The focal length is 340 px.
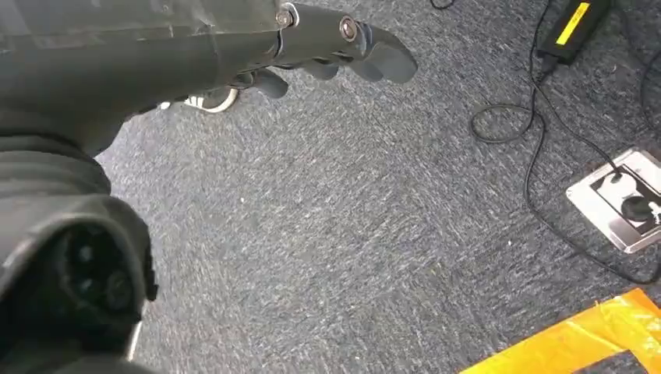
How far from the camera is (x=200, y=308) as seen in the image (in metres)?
0.74

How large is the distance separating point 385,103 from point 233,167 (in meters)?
0.39

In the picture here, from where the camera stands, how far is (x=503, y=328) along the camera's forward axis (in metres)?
0.47

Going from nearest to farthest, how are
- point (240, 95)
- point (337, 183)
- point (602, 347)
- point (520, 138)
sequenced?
point (602, 347) → point (520, 138) → point (337, 183) → point (240, 95)

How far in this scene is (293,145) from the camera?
720 mm

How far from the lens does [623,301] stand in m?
0.41

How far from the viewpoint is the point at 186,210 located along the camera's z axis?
0.83 meters

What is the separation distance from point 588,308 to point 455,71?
41.1 centimetres

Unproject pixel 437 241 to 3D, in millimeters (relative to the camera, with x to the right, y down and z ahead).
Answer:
(164, 85, 538)

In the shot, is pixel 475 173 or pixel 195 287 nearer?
pixel 475 173

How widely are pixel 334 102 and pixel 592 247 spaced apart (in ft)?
1.64

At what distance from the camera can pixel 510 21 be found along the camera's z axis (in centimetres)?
55.1

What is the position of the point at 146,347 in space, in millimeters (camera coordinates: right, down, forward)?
(-458, 386, 799)

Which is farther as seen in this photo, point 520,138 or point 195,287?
point 195,287

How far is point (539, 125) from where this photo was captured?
1.650 ft

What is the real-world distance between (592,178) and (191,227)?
79.5cm

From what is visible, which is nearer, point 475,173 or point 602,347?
point 602,347

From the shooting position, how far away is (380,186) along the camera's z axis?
1.988ft

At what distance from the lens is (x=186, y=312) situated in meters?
0.76

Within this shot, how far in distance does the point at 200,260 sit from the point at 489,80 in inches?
27.69

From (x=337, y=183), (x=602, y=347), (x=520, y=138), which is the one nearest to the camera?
(x=602, y=347)

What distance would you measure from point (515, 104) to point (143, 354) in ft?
3.18

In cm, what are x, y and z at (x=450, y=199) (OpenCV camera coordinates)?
(18.7, 1.9, 54.4)
